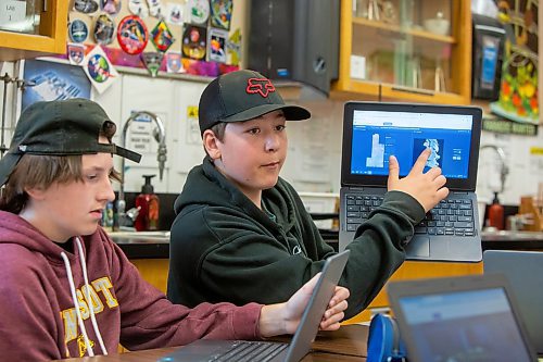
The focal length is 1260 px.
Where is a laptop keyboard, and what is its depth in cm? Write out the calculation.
Position in the image: (429, 225)
Opposite edges: (346, 209), (474, 222)
Size in pixels = √((474 − 346)² + (222 − 209)²) = 129 px
Physical size ≈ 28.1 cm
Depth = focal length × physical size ÷ size in pixels = 1260 × 28.1 ÷ 129 = 274.5 cm
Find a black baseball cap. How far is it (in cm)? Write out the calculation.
Position in the image: (242, 100)
Opposite edges: (200, 100), (308, 111)
Size in pixels = √((308 − 200)² + (111 − 100)²) = 109 px
Physical size ≈ 23.3 cm
Depth = focal length × physical size ÷ size in pixels = 1260 × 23.3 ÷ 109 = 269.3 cm
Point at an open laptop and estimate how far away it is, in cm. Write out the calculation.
Position in the image: (268, 346)
Opposite edges: (162, 361), (349, 252)
Size in pixels = √((349 − 162)² + (361 − 252)²) = 216 px
Physical size ≈ 38.7 cm
Depth = focal length × physical size ÷ size in pixels = 1260 × 38.7 ÷ 216 = 225.8 cm
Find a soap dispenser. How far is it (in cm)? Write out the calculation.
Position in the image: (147, 207)
Opposite edges: (144, 231), (149, 175)
Size in pixels = √((149 − 144)² + (231 − 175)²) = 56 px
Physical size ≈ 18.6 cm
Depth = focal length × physical size ÷ size in pixels = 1260 × 18.6 ÷ 56 = 418.5 cm
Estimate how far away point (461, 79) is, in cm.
550.3
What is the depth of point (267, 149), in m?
2.693
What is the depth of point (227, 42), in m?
4.715
